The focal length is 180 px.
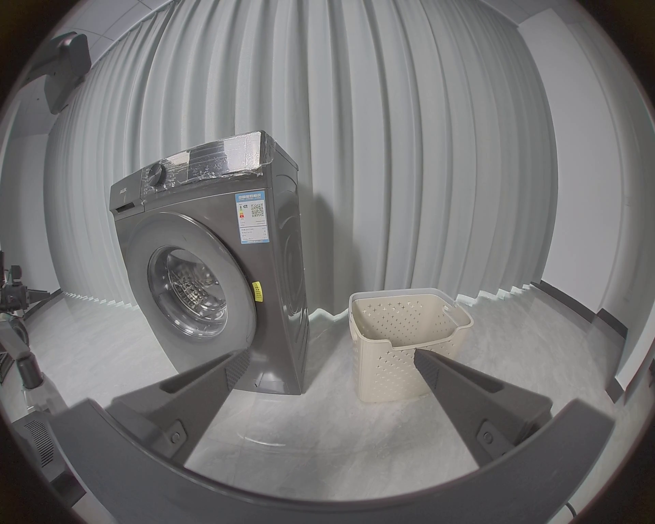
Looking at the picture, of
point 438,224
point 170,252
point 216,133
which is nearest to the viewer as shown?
point 170,252

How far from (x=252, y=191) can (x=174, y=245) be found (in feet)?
0.891

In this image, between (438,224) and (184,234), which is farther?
(438,224)

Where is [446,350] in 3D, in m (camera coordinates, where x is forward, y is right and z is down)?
(0.453, 0.368, 0.277)

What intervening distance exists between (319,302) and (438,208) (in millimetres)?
896

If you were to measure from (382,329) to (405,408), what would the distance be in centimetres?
32.8

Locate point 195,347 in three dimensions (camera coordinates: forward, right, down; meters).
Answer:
(0.502, -0.466, 0.305)

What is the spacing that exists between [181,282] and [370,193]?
36.72 inches

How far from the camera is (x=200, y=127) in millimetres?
705

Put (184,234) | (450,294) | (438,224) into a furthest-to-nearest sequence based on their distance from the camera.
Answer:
1. (450,294)
2. (438,224)
3. (184,234)

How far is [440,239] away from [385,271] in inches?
14.95

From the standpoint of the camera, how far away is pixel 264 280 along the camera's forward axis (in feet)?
1.336

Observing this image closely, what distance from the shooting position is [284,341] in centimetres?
47.0

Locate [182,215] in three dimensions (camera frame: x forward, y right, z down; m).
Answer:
(0.350, -0.352, -0.111)

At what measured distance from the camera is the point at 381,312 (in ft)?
2.219

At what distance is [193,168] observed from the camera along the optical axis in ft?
1.016

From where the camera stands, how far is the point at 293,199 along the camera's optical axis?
1.897ft

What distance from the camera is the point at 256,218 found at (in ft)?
1.171

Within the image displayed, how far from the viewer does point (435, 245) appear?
951mm

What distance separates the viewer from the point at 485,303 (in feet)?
3.397

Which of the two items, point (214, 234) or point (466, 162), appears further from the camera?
point (466, 162)

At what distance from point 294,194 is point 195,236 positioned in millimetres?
358

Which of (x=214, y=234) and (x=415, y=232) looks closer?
(x=214, y=234)
